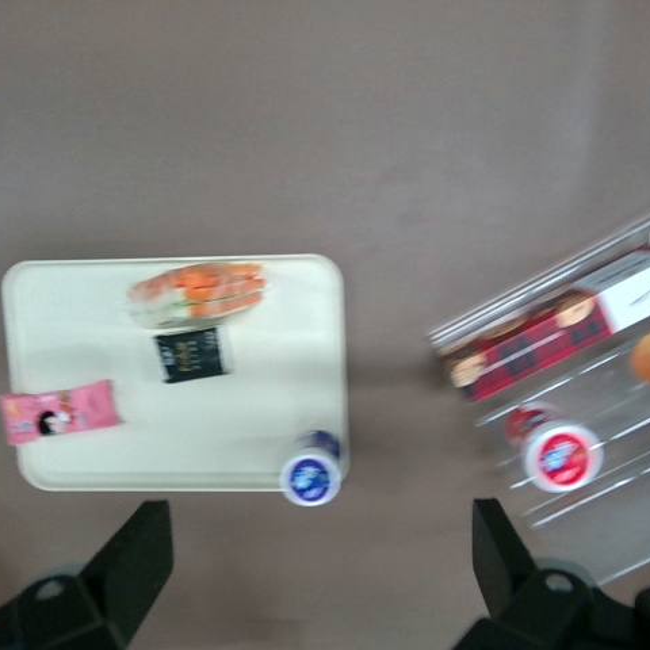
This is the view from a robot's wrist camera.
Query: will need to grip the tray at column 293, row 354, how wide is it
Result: 26.8 centimetres.
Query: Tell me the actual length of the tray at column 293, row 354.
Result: 39.1 centimetres.
